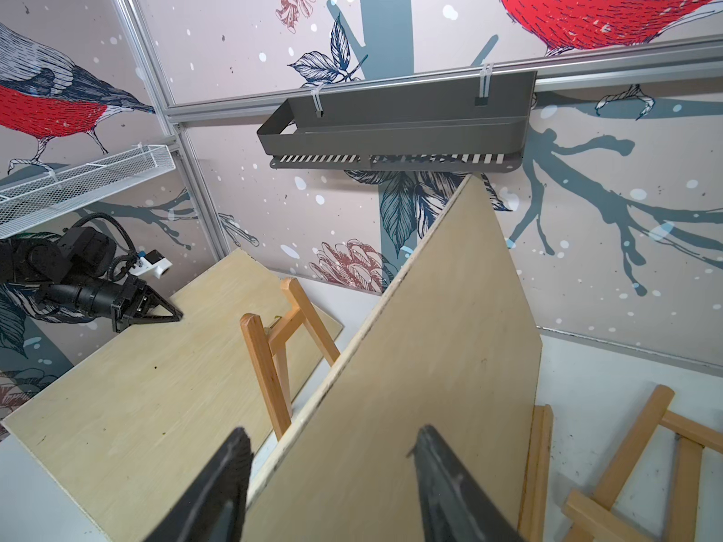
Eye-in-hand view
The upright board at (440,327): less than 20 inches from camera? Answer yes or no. Yes.
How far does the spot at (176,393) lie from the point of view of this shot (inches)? About 18.6 inches.
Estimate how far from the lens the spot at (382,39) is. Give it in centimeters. About 50.9 centimeters.
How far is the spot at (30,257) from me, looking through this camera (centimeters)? About 38.5 centimeters.
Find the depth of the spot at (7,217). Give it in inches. About 19.1 inches.
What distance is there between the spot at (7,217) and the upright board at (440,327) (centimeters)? About 74.9 centimeters.
